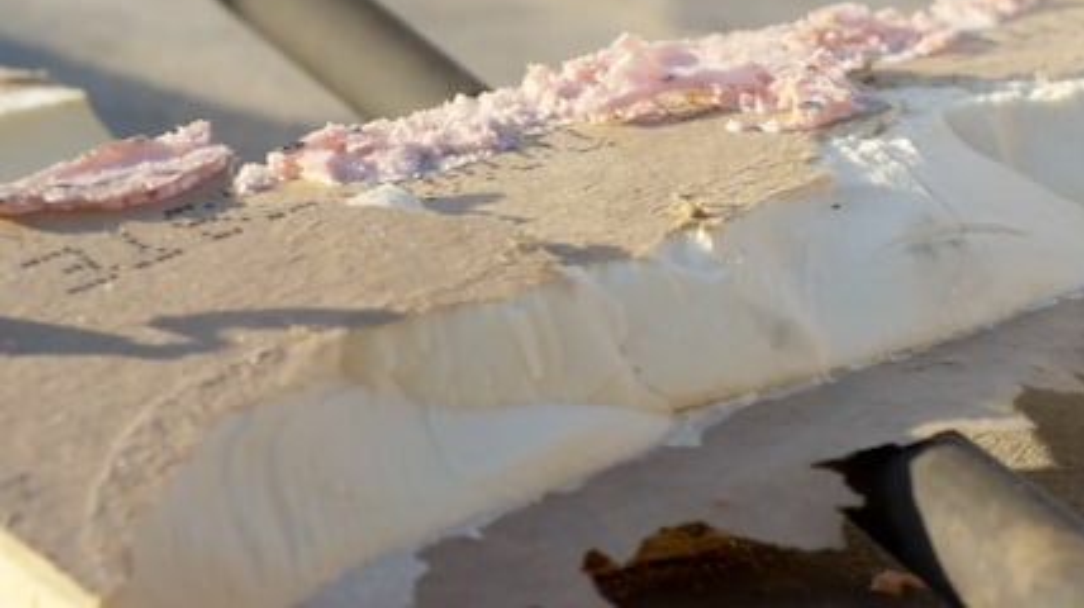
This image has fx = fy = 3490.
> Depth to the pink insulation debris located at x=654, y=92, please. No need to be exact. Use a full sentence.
From where the picture was taken, the pink insulation debris located at x=654, y=92 is about 42 inches away.
